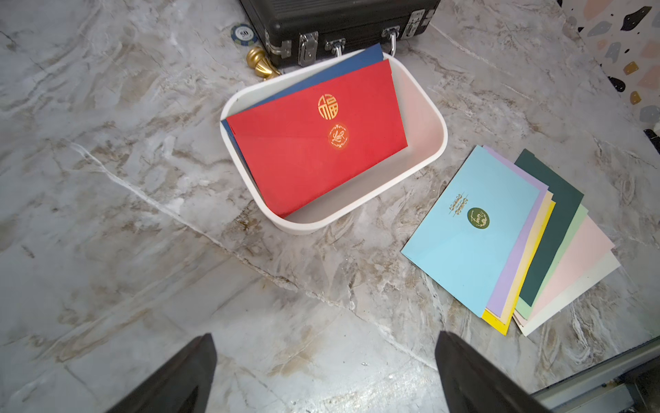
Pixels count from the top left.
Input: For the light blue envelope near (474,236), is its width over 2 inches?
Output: yes
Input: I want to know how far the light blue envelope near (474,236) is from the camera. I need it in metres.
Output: 0.314 metres
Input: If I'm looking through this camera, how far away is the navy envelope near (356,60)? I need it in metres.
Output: 0.274 metres
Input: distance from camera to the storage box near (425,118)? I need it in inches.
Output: 11.6 inches
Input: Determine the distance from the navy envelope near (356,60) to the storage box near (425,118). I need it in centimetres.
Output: 10.8 centimetres
